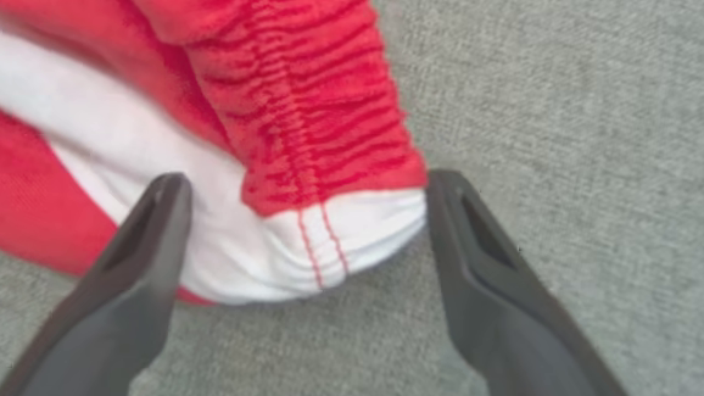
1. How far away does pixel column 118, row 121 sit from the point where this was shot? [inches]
4.0 in
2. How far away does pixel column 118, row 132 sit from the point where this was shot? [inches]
4.0 in
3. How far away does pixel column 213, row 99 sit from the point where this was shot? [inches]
3.4 in
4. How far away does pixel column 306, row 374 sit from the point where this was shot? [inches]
4.2 in
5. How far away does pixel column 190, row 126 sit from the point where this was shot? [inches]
3.8 in
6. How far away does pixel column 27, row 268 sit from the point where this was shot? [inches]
4.3 in
